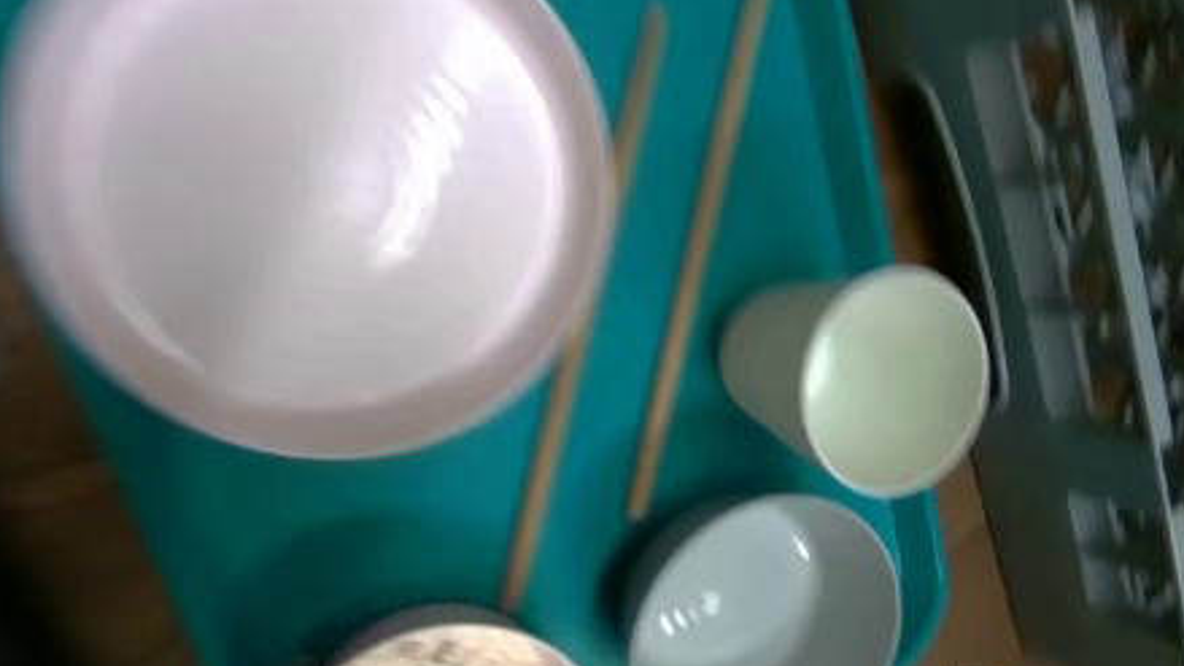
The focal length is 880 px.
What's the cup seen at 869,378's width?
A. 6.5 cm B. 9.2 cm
B. 9.2 cm
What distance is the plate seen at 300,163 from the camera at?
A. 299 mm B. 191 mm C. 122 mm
A. 299 mm
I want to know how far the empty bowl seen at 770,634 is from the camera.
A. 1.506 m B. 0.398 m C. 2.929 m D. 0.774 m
B. 0.398 m
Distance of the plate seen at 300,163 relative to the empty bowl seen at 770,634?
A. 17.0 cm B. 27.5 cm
B. 27.5 cm
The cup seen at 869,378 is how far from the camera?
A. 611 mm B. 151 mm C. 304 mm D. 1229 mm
C. 304 mm
